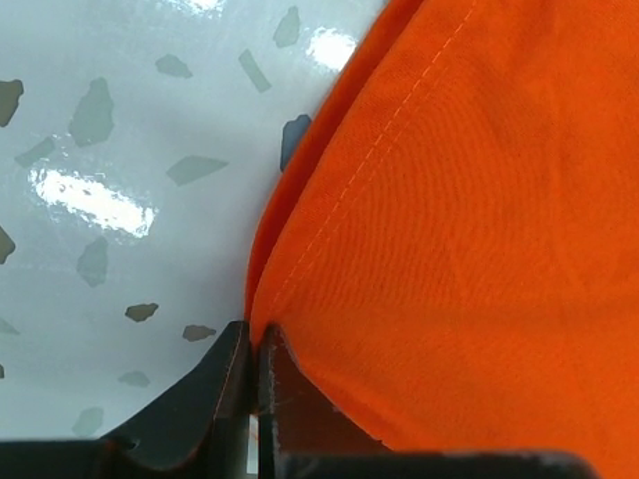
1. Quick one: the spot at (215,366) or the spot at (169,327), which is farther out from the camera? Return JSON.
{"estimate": "spot at (169,327)"}
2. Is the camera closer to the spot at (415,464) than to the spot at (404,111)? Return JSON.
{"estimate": true}
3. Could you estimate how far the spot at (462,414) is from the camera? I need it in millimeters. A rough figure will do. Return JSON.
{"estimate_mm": 166}
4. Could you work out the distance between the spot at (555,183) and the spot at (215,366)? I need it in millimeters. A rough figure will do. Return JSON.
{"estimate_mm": 101}
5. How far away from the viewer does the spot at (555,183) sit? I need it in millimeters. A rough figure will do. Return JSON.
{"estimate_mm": 148}
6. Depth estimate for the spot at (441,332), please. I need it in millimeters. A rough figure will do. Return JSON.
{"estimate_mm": 155}
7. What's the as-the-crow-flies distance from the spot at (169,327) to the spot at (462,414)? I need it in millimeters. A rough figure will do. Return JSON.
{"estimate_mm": 91}
